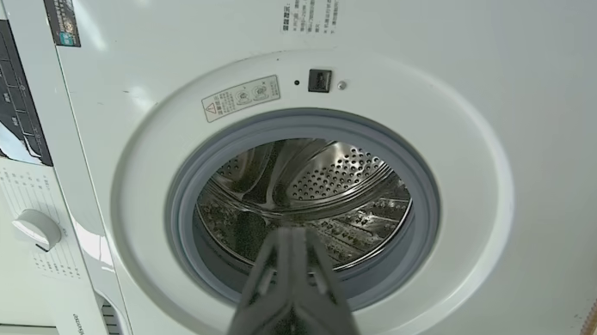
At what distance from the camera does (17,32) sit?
0.388m

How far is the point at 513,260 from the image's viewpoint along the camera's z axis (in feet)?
1.782

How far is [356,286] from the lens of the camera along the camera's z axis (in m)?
0.629

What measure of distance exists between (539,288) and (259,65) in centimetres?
48.0

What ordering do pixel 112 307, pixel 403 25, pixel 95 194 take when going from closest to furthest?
pixel 403 25 → pixel 95 194 → pixel 112 307

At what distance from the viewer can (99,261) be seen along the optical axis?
20.99 inches

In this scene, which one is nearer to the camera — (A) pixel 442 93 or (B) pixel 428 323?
(A) pixel 442 93

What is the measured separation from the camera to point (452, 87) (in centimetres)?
41.8

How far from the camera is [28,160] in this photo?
0.463 metres

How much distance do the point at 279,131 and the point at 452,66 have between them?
0.590ft

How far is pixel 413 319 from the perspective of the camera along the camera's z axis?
0.626m

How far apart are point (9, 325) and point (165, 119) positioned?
4.619ft

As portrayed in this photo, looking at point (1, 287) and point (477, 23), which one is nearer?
point (477, 23)

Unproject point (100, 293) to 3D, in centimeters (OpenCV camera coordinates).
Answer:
(-27.8, 17.5, 56.5)

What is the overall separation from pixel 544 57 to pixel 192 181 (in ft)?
1.240

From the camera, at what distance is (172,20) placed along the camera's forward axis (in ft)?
1.248

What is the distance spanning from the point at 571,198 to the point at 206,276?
46.7 cm

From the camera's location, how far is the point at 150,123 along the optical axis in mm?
444

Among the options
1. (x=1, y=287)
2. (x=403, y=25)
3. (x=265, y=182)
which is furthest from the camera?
(x=1, y=287)

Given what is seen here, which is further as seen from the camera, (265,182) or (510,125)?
(265,182)

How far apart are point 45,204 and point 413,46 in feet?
1.452

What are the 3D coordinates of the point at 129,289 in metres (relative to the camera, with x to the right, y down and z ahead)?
(-0.233, 0.167, 0.558)

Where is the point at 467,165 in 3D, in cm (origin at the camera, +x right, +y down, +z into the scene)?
(18.9, -0.2, 48.6)
